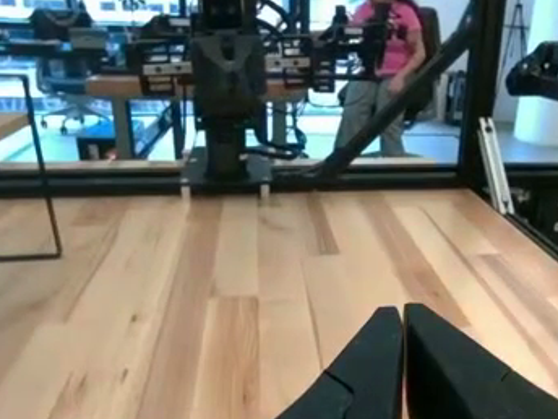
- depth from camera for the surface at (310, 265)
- 53.8 centimeters.
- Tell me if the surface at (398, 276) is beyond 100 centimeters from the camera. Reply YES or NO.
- NO.
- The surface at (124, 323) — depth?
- 44.6 centimeters.
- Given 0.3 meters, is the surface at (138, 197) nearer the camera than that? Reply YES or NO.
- NO.
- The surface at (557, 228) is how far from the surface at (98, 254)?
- 67.0 centimeters.
